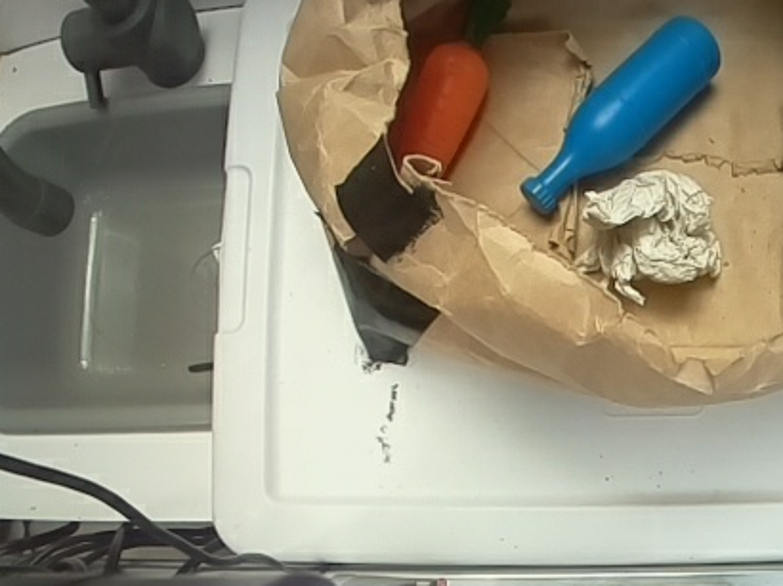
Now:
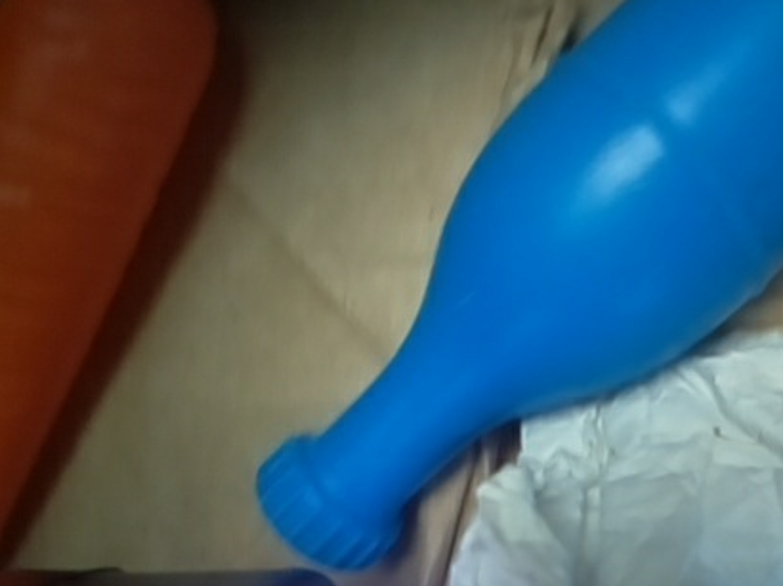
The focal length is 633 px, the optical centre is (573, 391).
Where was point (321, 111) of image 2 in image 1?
[516, 103]
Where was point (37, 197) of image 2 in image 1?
[446, 119]
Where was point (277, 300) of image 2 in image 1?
[504, 158]
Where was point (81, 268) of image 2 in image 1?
[452, 142]
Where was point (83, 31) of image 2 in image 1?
[460, 74]
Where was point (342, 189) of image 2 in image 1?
[524, 126]
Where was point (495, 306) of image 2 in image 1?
[583, 142]
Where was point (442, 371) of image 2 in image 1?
[569, 159]
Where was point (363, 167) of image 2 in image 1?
[530, 119]
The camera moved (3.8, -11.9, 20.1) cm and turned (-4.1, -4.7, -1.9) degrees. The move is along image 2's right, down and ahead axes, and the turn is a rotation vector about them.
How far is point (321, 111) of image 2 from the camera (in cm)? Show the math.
In image 1: (516, 103)
Lens distortion: small
Corrected for the turn = (516, 103) rotated by (4.1, 4.7, 1.9) degrees = (578, 47)
Parallax in x = 578 - 321 = 257 px
Pixels from centre = 578 - 573 = 5 px
Depth = (focal length * move right - pixels from centre * move ahead) / parallax = (633 * 3.8 - 5 * 20.1) / 257 = (2405.4 - 100.5) / 257 = 2304.9 / 257 = 9.0 cm
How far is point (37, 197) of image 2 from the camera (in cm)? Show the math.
In image 1: (446, 119)
Lens distortion: too large to triangulate
Estimated depth ~ 7.4 cm
